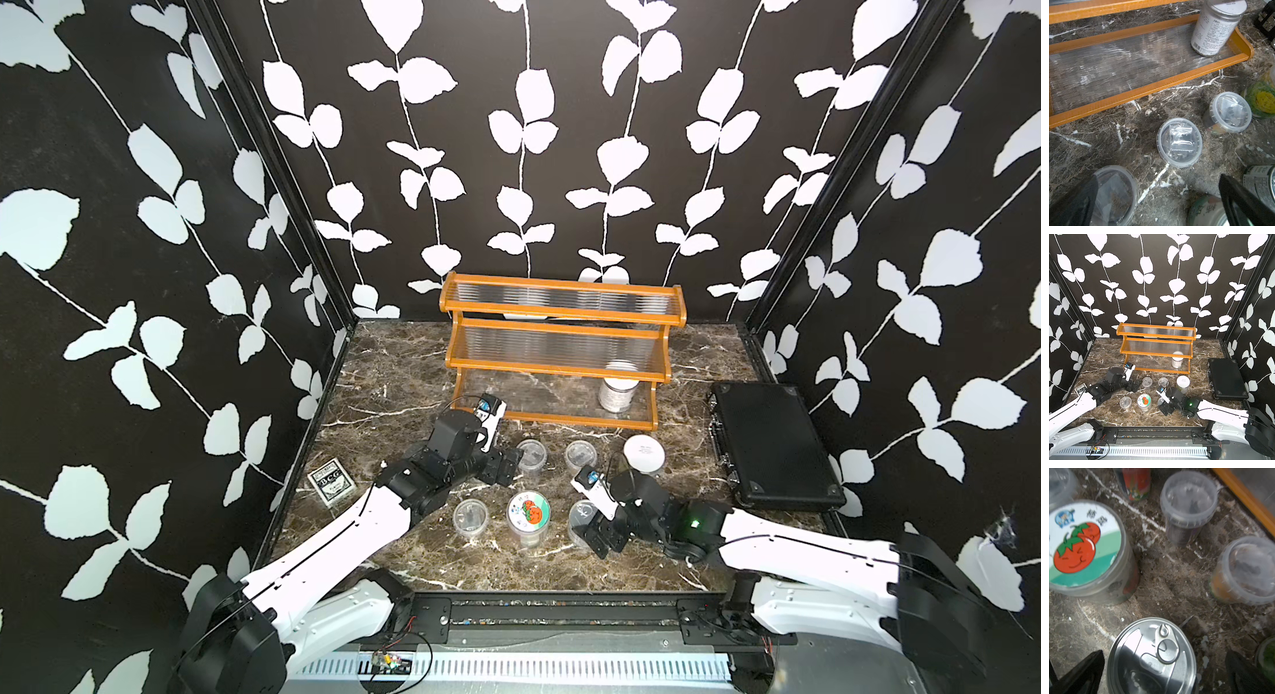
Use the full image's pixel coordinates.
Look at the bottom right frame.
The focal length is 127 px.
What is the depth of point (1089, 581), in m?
0.099
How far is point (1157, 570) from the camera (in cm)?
19.5
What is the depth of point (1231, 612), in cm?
18.1
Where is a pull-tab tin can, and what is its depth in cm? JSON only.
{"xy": [1152, 659], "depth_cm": 10.7}
